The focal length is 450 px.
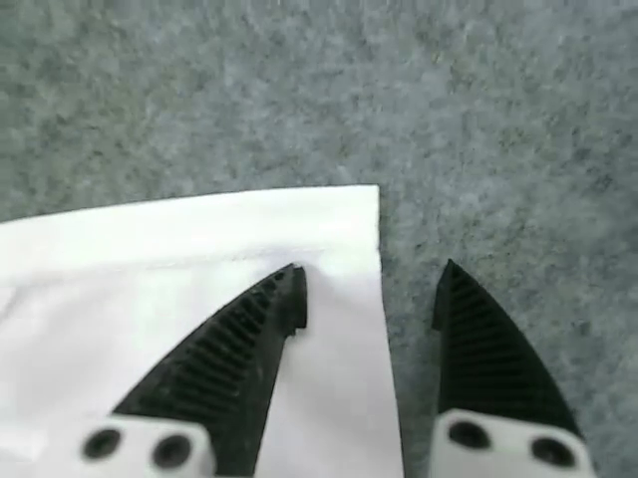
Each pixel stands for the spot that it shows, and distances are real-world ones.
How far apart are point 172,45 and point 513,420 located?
113 mm

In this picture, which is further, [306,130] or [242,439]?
[306,130]

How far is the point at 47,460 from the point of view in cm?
7.1

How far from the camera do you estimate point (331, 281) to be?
0.128 metres

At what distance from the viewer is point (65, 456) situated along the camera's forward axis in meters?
0.072

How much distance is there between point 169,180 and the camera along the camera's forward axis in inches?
4.79

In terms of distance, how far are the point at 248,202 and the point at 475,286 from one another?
2.49 inches

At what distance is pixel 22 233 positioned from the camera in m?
0.121

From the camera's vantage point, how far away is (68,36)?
4.51 inches

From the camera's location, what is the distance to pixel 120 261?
0.405 feet

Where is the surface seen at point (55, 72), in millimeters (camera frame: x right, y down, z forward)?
(-66, -41, 116)

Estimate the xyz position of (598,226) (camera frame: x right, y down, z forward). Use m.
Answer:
(0.080, -0.002, 0.128)

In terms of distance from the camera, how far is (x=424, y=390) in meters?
0.133

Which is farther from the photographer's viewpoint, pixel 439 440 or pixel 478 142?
pixel 478 142

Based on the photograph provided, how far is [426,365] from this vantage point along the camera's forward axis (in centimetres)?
13.2

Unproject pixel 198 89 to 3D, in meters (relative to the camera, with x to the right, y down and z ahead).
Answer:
(-0.030, -0.037, 0.118)

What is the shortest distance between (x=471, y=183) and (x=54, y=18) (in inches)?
4.58

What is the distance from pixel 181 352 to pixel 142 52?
0.249 ft

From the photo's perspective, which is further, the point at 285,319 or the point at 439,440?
the point at 285,319

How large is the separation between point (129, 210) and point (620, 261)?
0.138 metres
